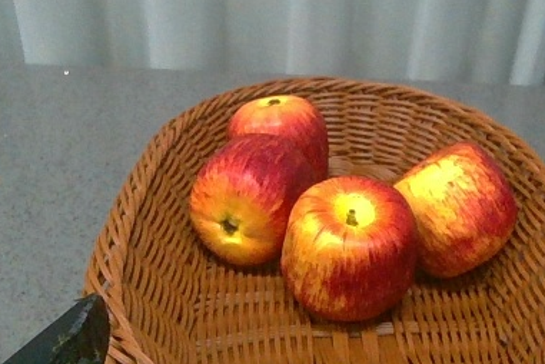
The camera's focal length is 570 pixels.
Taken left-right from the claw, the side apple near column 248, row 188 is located 2.9 centimeters to the left.
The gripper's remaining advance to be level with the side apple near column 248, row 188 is 18.0 centimeters.
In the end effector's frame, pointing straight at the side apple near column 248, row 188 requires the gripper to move down.
